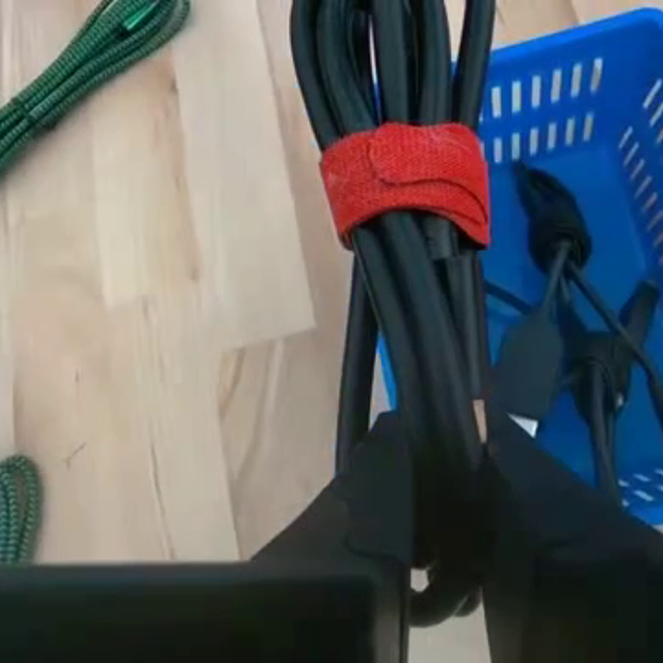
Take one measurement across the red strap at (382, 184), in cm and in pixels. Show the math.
True size ~ 2.6 cm
Opposite edges: (325, 184), (487, 184)
Apparent size = 487 - 325 = 162 px
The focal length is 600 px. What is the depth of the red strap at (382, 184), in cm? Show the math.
Distance = focal length * true size / apparent size = 600 * 2.6 / 162 = 9.6 cm
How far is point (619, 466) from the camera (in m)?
0.205
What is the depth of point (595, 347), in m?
0.174
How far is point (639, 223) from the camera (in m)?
0.225
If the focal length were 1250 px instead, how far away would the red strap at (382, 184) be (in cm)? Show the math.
Distance = focal length * true size / apparent size = 1250 * 2.6 / 162 = 20.1 cm
